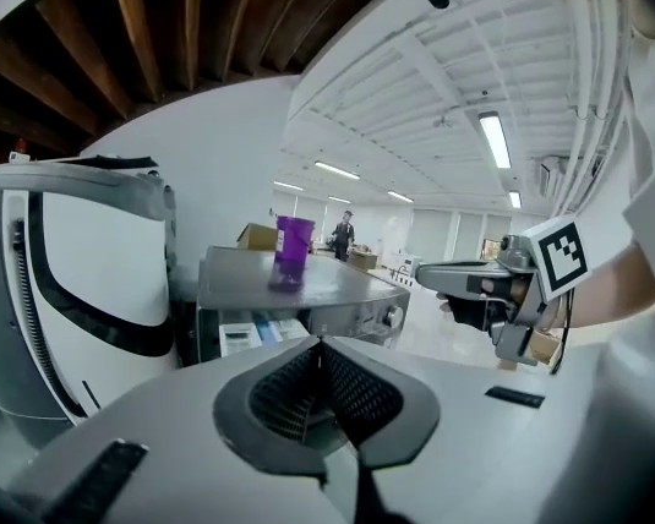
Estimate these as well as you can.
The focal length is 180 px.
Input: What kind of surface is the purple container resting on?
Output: A shiny grey tabletop
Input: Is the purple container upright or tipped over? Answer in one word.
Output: Upright
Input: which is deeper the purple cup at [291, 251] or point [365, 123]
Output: Point [365, 123]
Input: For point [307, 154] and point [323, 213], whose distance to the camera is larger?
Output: Point [323, 213]
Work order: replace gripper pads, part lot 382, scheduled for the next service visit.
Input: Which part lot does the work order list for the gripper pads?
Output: Lot 382
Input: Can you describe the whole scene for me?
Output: This is a wide, distorted view of a bright indoor workspace with white walls, ceiling lights and dark wooden beams at the upper left. A purple container stands on a shiny grey surface, with a dark gripper in the foreground and a hand device bearing a black-and-white square marker on the right. A person stands in the background, and a large white and grey machine is on the left.
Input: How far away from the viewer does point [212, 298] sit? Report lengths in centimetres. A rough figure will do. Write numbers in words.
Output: Thirty centimetres
